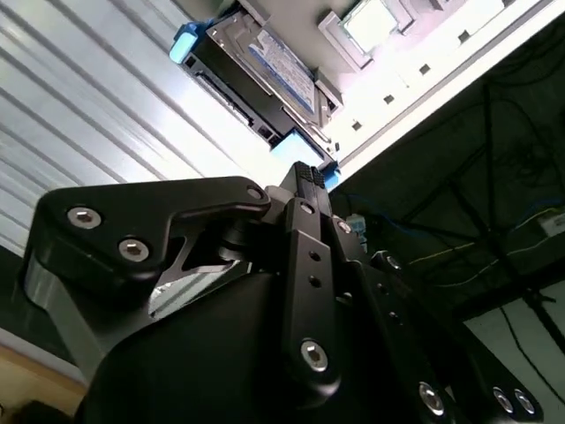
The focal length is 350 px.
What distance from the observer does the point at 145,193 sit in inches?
3.46

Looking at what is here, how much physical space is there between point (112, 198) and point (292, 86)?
180mm

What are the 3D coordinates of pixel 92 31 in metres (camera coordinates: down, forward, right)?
(-0.167, 0.321, -0.176)

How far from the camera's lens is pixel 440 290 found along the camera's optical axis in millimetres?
1548

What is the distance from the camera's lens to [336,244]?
0.384ft

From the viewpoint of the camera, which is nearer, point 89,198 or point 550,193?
point 89,198

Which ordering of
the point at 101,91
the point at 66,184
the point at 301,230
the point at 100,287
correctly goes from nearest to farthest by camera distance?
the point at 100,287
the point at 301,230
the point at 101,91
the point at 66,184

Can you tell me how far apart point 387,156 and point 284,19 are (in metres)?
1.02

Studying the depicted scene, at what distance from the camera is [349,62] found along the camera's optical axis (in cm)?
30.6

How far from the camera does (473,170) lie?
4.112ft

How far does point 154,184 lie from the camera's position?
93 millimetres

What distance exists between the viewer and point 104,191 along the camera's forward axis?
82 millimetres

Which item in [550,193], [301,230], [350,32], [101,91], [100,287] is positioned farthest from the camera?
[550,193]

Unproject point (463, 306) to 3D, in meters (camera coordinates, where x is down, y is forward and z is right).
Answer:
(0.441, 1.596, 0.837)

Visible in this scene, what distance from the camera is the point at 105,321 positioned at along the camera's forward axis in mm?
67

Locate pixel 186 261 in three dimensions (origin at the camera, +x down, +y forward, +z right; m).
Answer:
(0.015, 0.105, -0.028)

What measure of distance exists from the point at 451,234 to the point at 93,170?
3.373 ft

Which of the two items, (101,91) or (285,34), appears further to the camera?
(101,91)

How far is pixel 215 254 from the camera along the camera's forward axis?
0.357ft

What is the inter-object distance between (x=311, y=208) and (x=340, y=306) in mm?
45

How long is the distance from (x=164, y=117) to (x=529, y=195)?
1.40 meters

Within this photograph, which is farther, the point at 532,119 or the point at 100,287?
the point at 532,119
